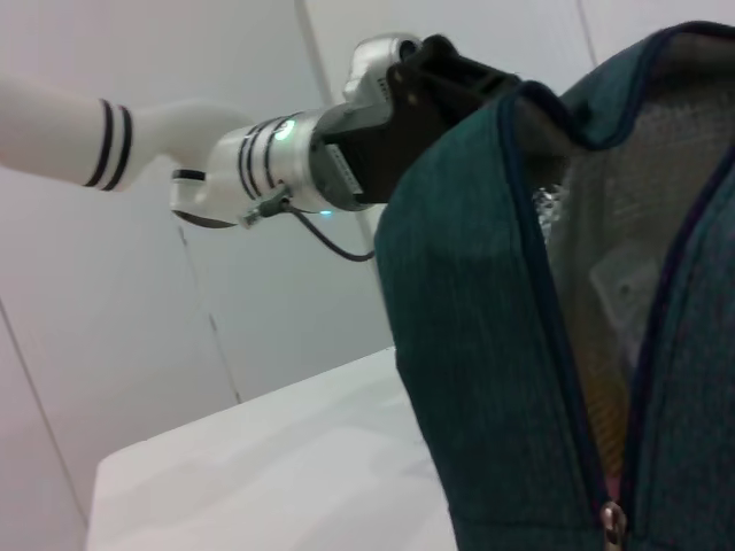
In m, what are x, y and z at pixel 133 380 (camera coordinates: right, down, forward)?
(-0.456, 0.194, 1.321)

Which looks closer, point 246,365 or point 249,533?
point 249,533

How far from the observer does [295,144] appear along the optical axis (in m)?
0.338

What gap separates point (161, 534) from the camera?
47.3 centimetres

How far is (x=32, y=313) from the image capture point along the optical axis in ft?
4.176

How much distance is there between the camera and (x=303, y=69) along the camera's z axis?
1.318 m

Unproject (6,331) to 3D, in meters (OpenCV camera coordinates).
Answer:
(-0.666, 0.096, 1.267)

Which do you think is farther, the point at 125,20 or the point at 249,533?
the point at 125,20

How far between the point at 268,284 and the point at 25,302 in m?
0.432

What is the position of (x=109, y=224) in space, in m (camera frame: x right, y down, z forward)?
(-0.487, -0.098, 1.284)

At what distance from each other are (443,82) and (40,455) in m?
1.299

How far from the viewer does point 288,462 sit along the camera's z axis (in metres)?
0.526

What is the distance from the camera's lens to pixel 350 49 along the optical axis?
45.03 inches

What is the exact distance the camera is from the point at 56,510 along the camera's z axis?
1.322 m

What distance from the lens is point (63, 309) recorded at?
128.3 cm

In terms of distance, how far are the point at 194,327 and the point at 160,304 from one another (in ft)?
0.252

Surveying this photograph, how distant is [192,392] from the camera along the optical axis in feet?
4.419

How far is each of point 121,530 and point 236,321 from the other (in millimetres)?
863

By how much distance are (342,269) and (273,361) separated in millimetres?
227

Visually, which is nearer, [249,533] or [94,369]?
[249,533]

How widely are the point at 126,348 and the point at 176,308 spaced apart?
116 mm
